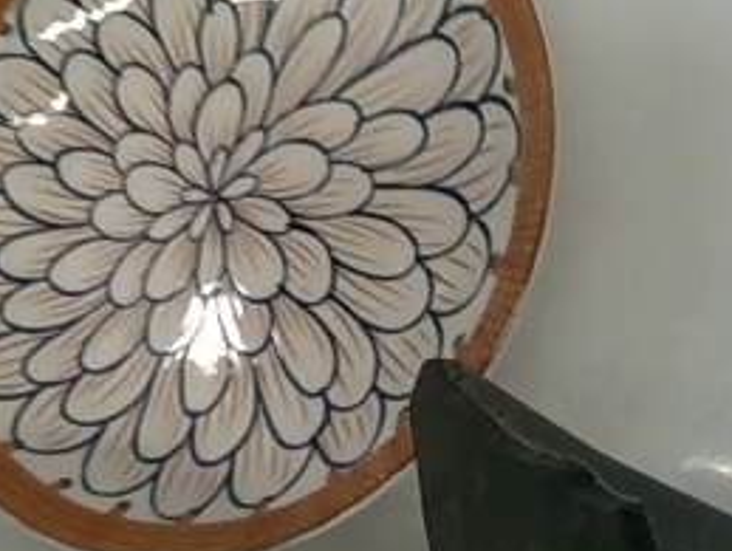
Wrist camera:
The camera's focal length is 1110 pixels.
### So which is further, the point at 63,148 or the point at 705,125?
the point at 63,148

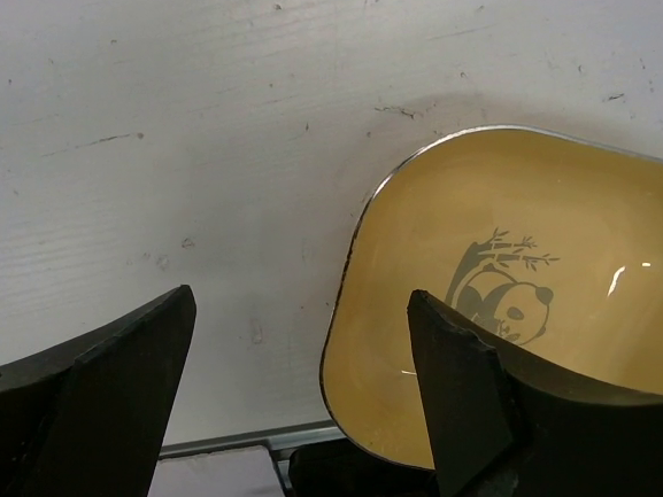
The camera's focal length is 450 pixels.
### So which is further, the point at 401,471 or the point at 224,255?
the point at 401,471

